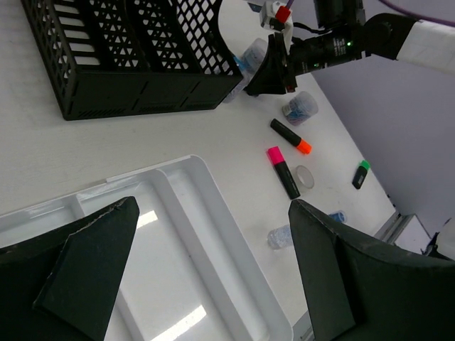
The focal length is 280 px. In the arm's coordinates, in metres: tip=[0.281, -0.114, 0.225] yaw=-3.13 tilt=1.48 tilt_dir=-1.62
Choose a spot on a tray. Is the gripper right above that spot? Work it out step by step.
Tray: at (195, 284)
Where the gripper would land: (112, 277)
Offset right in the image ≈ 0.100 m
Offset up in the image ≈ 0.004 m
Image right, in the arm's axes = (cos(yaw), sin(yaw)) = (cos(-3.13), sin(-3.13)) = (-1.000, -0.012)
Image up, in the arm's axes = (-sin(yaw), cos(yaw)) = (0.012, -1.000)
Move = offset right × image right + offset up × image up = 0.100 × (-1.000, -0.012) + 0.004 × (0.012, -1.000) = (-0.100, -0.005) m
Goal = tip + move = (0.281, -0.114) + (-0.100, -0.005) = (0.181, -0.119) m
Distance to move = √((-0.100)² + (-0.005)²) = 0.100 m
Lined up (within 0.02 m)? 0.100 ≥ 0.02, so no
